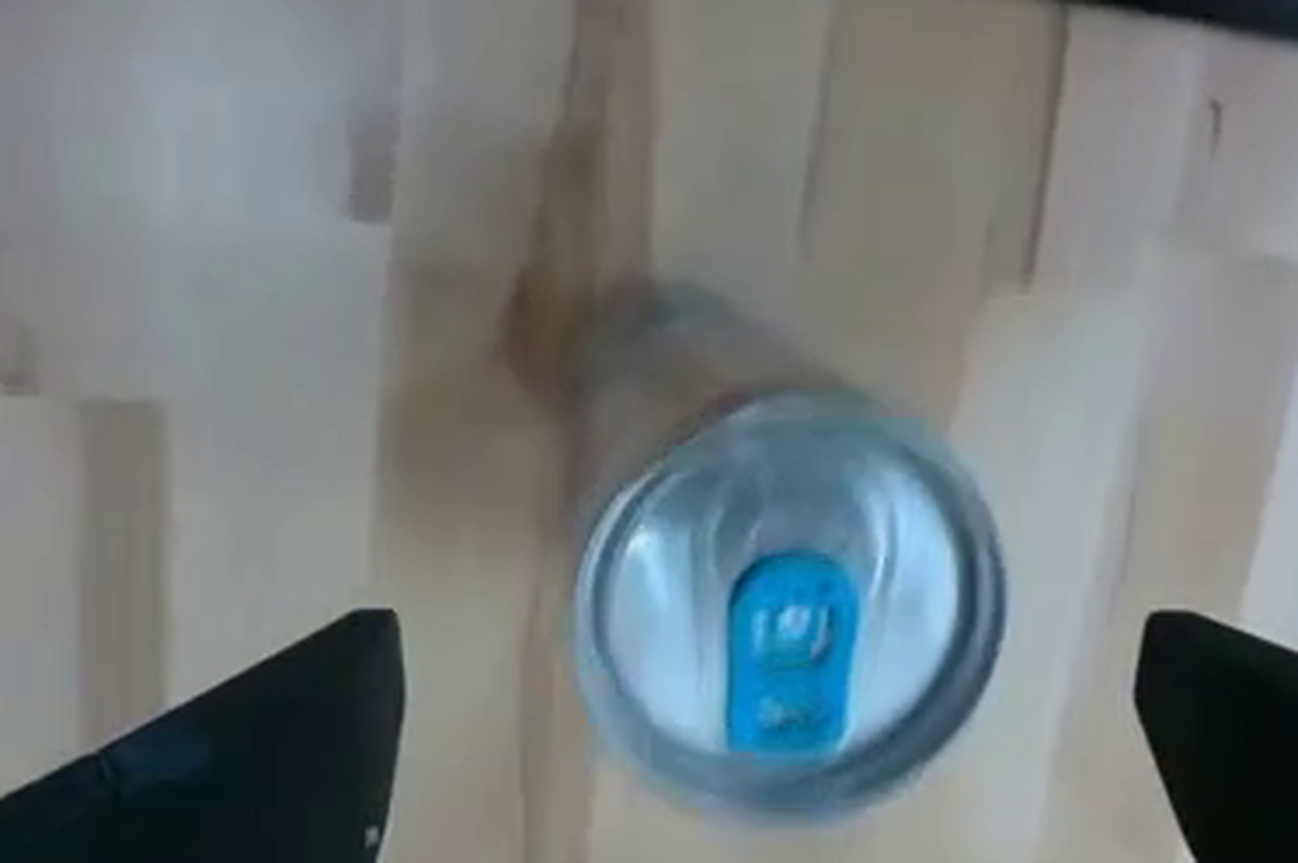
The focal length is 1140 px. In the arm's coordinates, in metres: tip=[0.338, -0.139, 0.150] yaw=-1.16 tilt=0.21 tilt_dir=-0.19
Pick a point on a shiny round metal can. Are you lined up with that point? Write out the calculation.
Shiny round metal can: pixel (788, 572)
Where the gripper would land: (757, 592)
Gap right in the image: about 0.003 m
Gap up in the image: about 0.003 m
Image right, in the arm's axes = (cos(yaw), sin(yaw)) = (cos(-1.16), sin(-1.16)) = (0.399, -0.917)
Image up, in the arm's axes = (-sin(yaw), cos(yaw)) = (0.917, 0.399)
Move = gap right * image right + gap up * image up = 0.003 * (0.399, -0.917) + 0.003 * (0.917, 0.399) = (0.004, -0.002) m
Target = tip + move = (0.338, -0.139) + (0.004, -0.002) = (0.342, -0.141) m
Length of the move = sqrt(0.004^2 + (-0.002)^2) = 0.004 m
Lined up (within 0.02 m)? 0.004 < 0.02, so yes
